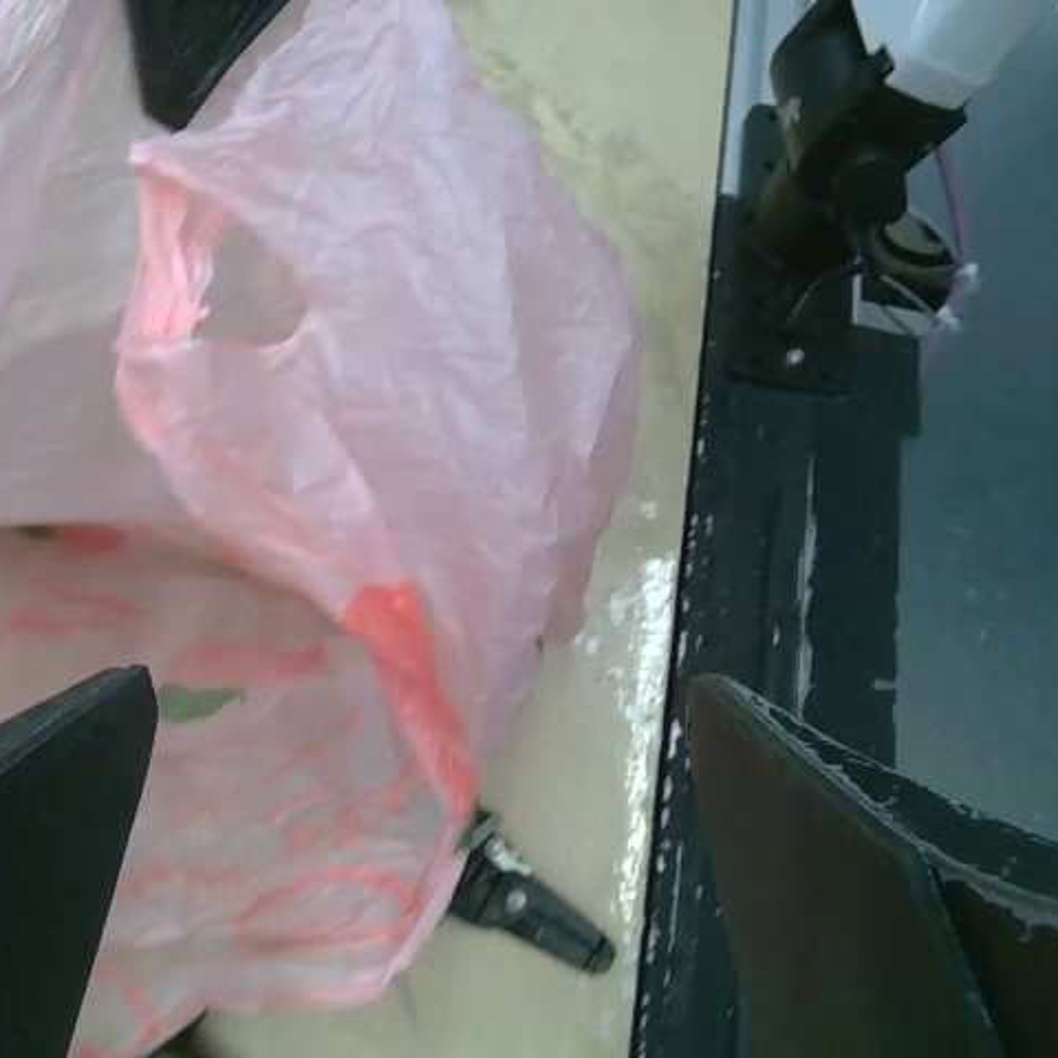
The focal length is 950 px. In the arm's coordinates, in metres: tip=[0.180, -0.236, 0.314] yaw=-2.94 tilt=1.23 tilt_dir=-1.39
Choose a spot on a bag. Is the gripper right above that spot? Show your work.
Bag: at (201, 430)
Where the gripper would land: (397, 843)
Error right in the picture ≈ -0.054 m
Error up in the picture ≈ 0.084 m
Picture right, in the arm's axes = (cos(yaw), sin(yaw)) = (cos(-2.94), sin(-2.94)) = (-0.980, -0.200)
Picture up, in the arm's axes = (-sin(yaw), cos(yaw)) = (0.200, -0.980)
Move = error right * picture right + error up * picture up = -0.054 * (-0.980, -0.200) + 0.084 * (0.200, -0.980) = (0.070, -0.072) m
Goal = tip + move = (0.180, -0.236) + (0.070, -0.072) = (0.250, -0.308) m
Length of the move = sqrt(0.070^2 + (-0.072)^2) = 0.100 m
Lined up (within 0.02 m)? 0.100 >= 0.02, so no
